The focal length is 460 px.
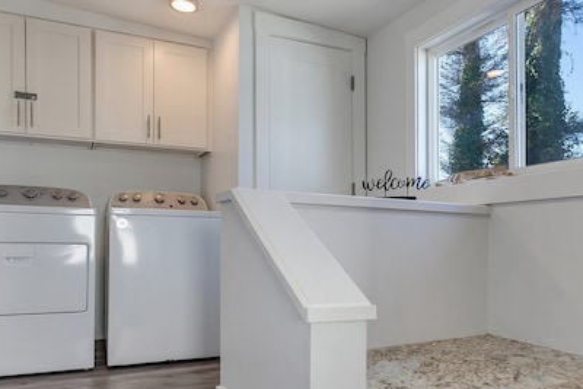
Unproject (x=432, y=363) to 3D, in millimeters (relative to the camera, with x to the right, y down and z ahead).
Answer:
(488, 585, 1559)

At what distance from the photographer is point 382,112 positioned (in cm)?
292

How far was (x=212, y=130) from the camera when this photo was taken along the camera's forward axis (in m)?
3.15

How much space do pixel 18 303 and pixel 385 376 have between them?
6.11ft

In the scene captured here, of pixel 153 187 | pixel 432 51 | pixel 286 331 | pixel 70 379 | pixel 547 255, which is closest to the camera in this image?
pixel 286 331

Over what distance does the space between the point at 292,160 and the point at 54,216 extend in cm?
133

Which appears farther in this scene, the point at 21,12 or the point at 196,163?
the point at 196,163

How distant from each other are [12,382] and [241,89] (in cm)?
188

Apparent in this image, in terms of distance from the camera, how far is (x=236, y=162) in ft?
8.95

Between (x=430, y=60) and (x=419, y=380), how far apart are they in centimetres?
192

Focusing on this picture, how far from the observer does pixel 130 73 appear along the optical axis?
3.03 meters

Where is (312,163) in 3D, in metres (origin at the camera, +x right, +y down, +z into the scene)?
(0.14, -0.19, 2.92)

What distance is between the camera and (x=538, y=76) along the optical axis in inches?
81.5

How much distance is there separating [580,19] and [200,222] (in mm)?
2084

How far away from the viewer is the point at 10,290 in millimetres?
2308

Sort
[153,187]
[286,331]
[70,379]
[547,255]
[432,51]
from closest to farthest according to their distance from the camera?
[286,331] < [547,255] < [70,379] < [432,51] < [153,187]

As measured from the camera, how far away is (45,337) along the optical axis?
2333mm

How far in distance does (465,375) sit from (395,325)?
43 cm

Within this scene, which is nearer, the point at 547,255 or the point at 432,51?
the point at 547,255

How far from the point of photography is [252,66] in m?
2.75

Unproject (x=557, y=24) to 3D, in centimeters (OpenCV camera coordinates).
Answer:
(116, -74, 199)

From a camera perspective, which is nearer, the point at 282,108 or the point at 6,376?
the point at 6,376

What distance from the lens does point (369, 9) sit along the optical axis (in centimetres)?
275
